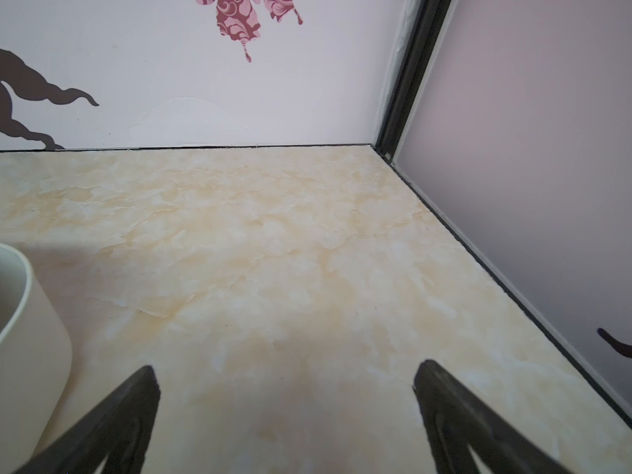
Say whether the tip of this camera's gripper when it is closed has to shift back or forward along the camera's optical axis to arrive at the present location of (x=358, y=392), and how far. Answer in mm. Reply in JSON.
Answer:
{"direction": "forward", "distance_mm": 100}

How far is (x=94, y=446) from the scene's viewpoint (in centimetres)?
6.1

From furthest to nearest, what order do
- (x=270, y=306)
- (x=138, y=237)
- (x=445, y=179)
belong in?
1. (x=445, y=179)
2. (x=138, y=237)
3. (x=270, y=306)

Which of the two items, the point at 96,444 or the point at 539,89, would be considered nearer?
the point at 96,444

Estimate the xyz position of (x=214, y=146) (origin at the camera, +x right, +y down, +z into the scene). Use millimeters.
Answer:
(-180, -149, 447)

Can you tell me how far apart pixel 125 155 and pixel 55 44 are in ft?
0.493

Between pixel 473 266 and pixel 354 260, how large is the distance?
13.0 cm

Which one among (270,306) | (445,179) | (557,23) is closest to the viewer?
(270,306)

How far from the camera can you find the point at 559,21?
11.37 inches

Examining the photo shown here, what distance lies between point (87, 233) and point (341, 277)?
10.15 inches

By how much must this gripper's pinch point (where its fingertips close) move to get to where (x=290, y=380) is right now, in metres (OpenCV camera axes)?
(-0.008, 0.048, 0.096)

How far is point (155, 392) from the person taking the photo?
0.090 m

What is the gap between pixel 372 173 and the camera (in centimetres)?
41.9

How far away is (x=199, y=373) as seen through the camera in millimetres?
182

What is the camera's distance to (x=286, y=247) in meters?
0.281

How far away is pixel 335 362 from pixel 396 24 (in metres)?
0.484

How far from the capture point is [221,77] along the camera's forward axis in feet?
1.281

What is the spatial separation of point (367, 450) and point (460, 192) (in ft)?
1.148

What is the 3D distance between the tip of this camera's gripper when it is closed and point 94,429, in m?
0.055

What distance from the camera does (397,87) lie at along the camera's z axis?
18.63 inches

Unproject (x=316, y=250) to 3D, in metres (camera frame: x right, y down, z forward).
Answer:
(-0.002, 0.013, 0.284)

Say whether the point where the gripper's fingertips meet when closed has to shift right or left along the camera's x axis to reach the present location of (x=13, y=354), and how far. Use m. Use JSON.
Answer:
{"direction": "left", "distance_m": 0.129}

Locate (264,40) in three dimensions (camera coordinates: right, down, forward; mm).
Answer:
(-78, -277, 384)

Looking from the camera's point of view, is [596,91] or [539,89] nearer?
[596,91]

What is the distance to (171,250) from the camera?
250 millimetres

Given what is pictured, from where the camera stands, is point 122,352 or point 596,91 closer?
point 122,352

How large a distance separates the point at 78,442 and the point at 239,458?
0.124m
